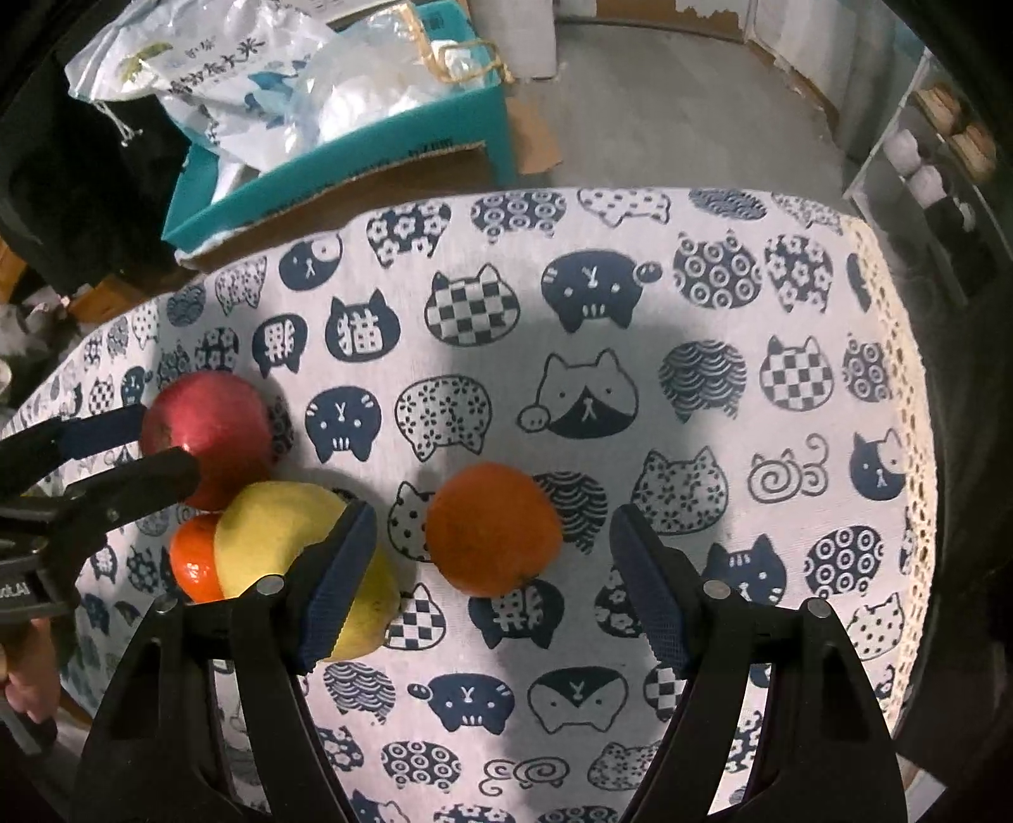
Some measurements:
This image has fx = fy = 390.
To place the apple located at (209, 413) at the small orange located at (494, 530), the robot would have to move it horizontally to the right in the image.
If the box located at (469, 118) were picked up and set down at the apple, it would have traveled across the image to the left.
Compared with the box located at (469, 118), the small orange located at (494, 530) is, in distance from the camera, closer.
The answer for where the small orange located at (494, 530) is vertically in the image relative to the box located at (469, 118) is down.
Pushing the box located at (469, 118) to the apple moves it, in depth from the camera, closer
For the apple versus the box located at (469, 118) in the camera frame, the vertical direction is down.
